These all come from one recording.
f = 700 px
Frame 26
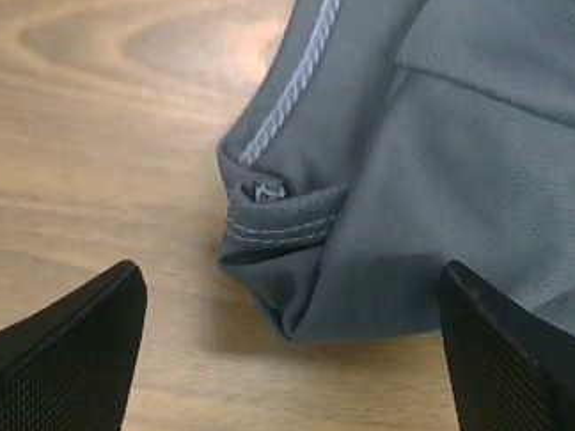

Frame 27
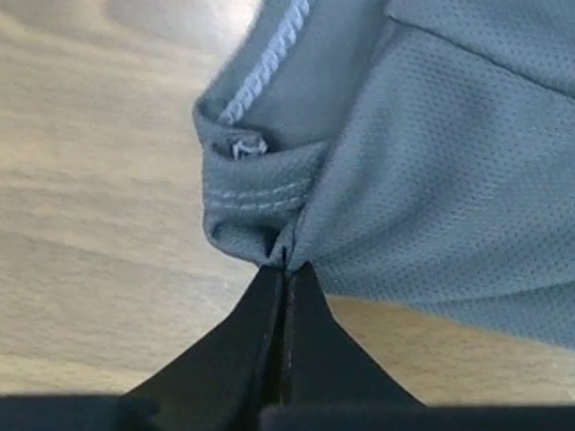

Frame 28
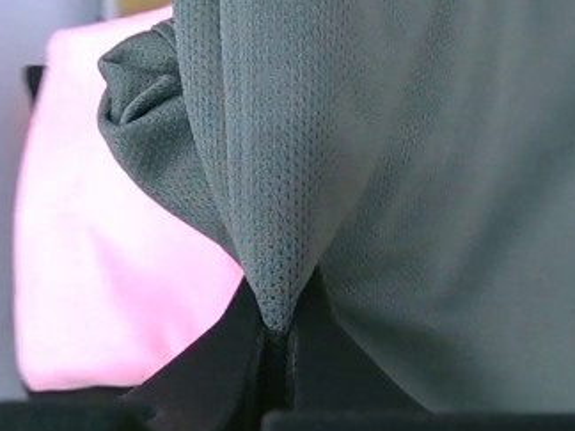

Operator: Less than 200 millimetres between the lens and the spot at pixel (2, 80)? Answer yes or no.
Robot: No.
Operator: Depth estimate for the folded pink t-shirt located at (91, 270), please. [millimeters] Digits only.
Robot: 352
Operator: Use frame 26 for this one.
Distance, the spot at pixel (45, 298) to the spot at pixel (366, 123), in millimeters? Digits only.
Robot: 97
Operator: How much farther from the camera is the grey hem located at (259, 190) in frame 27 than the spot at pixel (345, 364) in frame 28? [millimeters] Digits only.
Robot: 65
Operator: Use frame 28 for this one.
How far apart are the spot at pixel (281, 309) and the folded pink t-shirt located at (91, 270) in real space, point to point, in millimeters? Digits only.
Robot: 261
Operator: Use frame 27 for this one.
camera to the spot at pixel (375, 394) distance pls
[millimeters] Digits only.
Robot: 81
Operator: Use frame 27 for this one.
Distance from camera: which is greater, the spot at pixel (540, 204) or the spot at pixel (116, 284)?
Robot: spot at pixel (116, 284)
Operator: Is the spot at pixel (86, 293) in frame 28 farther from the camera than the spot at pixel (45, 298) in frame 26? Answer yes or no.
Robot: Yes.
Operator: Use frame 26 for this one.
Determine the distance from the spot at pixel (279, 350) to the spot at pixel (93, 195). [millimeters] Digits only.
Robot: 62
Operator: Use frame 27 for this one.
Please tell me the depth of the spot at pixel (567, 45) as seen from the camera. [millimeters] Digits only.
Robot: 134
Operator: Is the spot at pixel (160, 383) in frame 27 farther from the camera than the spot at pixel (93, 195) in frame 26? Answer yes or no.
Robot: No.
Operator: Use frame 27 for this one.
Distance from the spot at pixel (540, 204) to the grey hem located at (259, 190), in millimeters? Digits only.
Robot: 60
